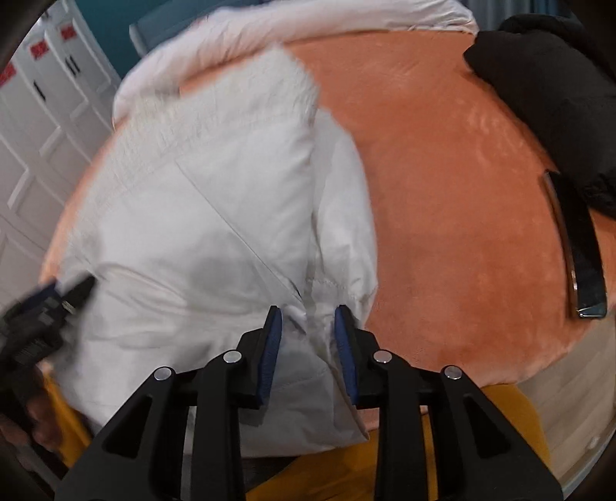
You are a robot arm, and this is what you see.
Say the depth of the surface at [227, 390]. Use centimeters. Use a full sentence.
The camera sees the surface at [227, 390] at a depth of 6.0 centimeters.

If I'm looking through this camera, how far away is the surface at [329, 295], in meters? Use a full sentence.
The camera sees the surface at [329, 295] at a depth of 0.123 meters.

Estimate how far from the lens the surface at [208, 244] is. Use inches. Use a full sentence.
From where the picture was taken, the surface at [208, 244] is about 4.6 inches away.

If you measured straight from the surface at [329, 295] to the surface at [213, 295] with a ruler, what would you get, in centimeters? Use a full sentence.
The actual distance between the surface at [329, 295] and the surface at [213, 295] is close to 6.0 centimeters.

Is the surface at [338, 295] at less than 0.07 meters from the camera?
nope

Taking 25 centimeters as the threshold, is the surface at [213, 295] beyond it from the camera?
nope

